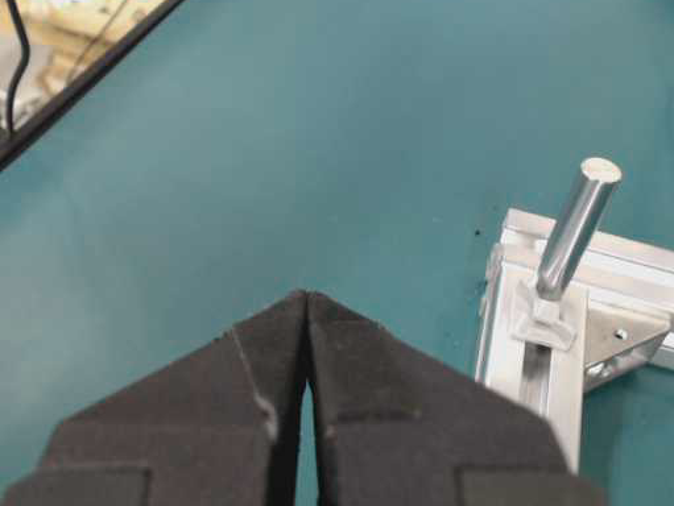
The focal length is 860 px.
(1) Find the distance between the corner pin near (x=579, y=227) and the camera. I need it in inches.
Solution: 10.2 inches or so.
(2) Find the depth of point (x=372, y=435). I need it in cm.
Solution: Depth: 8.2 centimetres.
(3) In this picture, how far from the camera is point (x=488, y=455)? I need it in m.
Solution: Point (x=488, y=455) sits about 0.080 metres away.
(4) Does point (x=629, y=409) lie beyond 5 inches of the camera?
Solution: Yep.
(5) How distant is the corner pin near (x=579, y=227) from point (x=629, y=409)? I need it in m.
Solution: That's roughly 0.073 metres.
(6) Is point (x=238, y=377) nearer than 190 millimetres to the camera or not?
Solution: Yep.
